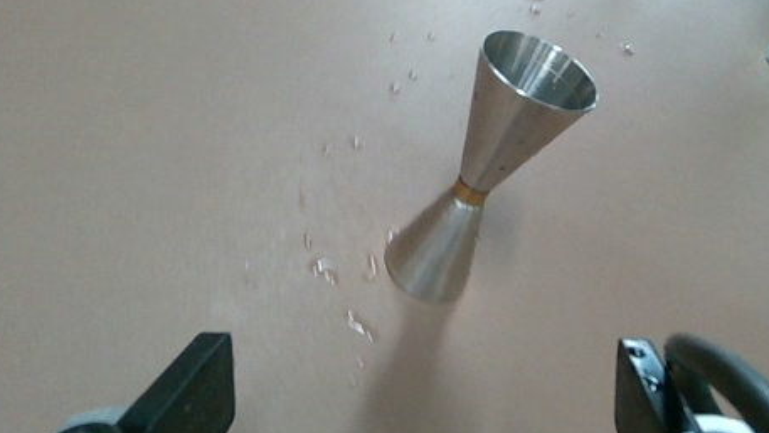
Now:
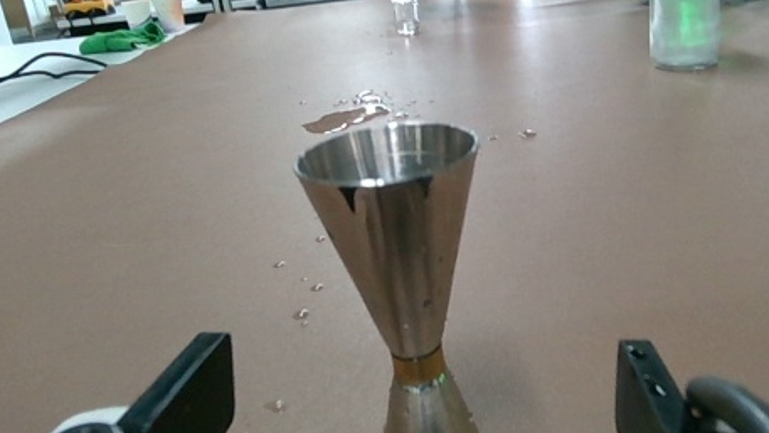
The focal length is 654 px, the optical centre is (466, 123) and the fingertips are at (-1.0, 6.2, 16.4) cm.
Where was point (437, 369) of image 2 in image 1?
[478, 203]
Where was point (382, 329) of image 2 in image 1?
[465, 161]
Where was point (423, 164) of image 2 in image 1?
[555, 86]
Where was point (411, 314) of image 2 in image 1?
[487, 165]
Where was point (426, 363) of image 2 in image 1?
[475, 195]
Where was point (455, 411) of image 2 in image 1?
[471, 230]
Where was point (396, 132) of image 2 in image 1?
[555, 53]
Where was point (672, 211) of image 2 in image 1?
[686, 188]
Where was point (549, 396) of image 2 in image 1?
[524, 253]
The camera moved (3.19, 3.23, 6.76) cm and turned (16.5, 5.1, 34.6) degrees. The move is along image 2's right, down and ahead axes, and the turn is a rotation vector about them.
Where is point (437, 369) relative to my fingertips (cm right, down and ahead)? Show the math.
Match in image 1: (478, 203)
Lens distortion: small
With the camera's turn undone = (478, 203) rotated by (-16.5, -5.1, -34.6) degrees = (527, 389)
Parallax in x = 527 - 437 = 90 px
Pixels from centre = 527 - 466 = 61 px
Depth = (focal length * move right - pixels from centre * move ahead) / parallax = (654 * 3.19 - 61 * 6.76) / 90 = (2086.26 - 412.36) / 90 = 1673.9 / 90 = 18.6 cm
Right of the camera = (x - centre x) * depth / focal length = (437 - 466) * 18.6 / 654 = -0.8 cm
Down from the camera = (y - centre y) * depth / focal length = (369 - 123) * 18.6 / 654 = 7.0 cm
Offset = (right, down, depth) - fingertips = (-0.8, 7.0, 18.6) - (-1.0, 6.2, 16.4) = (0.2, 0.8, 2.2) cm
Between the fingers? no
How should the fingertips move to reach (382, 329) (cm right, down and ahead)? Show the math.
Match in image 1: (465, 161)
Lens distortion: small
With the camera's turn undone = (465, 161) rotated by (-16.5, -5.1, -34.6) degrees = (489, 358)
Parallax in x = 489 - 382 = 107 px
Pixels from centre = 489 - 466 = 23 px
Depth = (focal length * move right - pixels from centre * move ahead) / parallax = (654 * 3.19 - 23 * 6.76) / 107 = (2086.26 - 155.48) / 107 = 1930.78 / 107 = 18.0 cm
Right of the camera = (x - centre x) * depth / focal length = (382 - 466) * 18.0 / 654 = -2.3 cm
Down from the camera = (y - centre y) * depth / focal length = (329 - 123) * 18.0 / 654 = 5.7 cm
Offset = (right, down, depth) - fingertips = (-2.3, 5.7, 18.0) - (-1.0, 6.2, 16.4) = (-1.3, -0.5, 1.6) cm
Between the fingers? no
